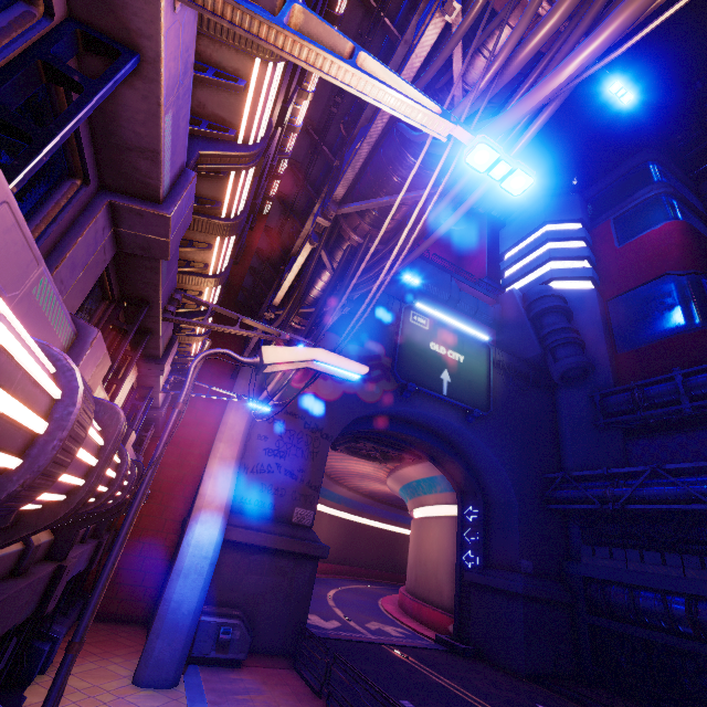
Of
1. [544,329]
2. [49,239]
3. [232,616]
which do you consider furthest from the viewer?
[544,329]

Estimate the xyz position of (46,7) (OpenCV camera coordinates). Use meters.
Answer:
(-1.92, -2.17, 2.21)

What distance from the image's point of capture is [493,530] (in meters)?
23.1

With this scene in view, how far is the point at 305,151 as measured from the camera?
11648 millimetres

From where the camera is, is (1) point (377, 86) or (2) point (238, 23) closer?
(2) point (238, 23)

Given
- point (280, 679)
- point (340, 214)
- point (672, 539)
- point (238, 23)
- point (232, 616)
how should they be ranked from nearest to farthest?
point (238, 23), point (340, 214), point (280, 679), point (232, 616), point (672, 539)

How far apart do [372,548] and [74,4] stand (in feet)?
219

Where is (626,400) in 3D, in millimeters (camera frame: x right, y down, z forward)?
(18925, 3250, 24469)

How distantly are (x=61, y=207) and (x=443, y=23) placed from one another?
17.8 feet

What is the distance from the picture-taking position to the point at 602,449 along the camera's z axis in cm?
2478

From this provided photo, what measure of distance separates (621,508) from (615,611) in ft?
18.4

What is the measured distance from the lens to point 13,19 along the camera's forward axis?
6.93ft

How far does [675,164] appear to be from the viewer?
47.0 metres

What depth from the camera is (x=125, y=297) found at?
218 inches

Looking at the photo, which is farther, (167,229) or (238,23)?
(167,229)

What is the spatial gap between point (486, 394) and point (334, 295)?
16.1 m

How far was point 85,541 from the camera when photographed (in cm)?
919

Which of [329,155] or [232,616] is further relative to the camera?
[232,616]

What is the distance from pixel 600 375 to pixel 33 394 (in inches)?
1299

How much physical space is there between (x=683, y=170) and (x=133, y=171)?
68132 mm

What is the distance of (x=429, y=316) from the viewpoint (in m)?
23.8

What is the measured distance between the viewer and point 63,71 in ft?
7.27

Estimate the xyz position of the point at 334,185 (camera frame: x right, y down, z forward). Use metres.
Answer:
(-0.46, -4.05, 8.49)
